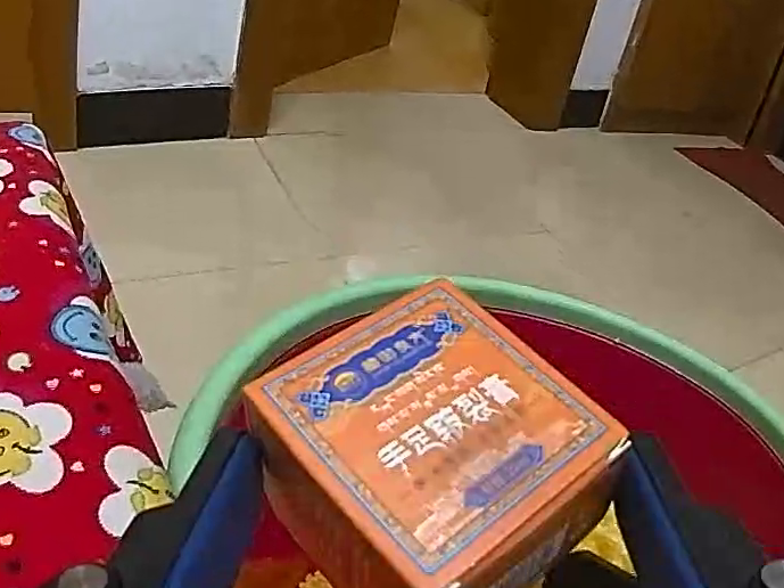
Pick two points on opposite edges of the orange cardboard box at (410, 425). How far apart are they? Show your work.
Physical span: about 5.2 cm
Edge pixels: (335, 335), (537, 578)
Span in the image = sqrt((537 - 335)^2 + (578 - 335)^2) = 316 px
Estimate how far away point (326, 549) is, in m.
0.107
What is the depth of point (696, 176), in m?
2.048
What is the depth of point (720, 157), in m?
2.257
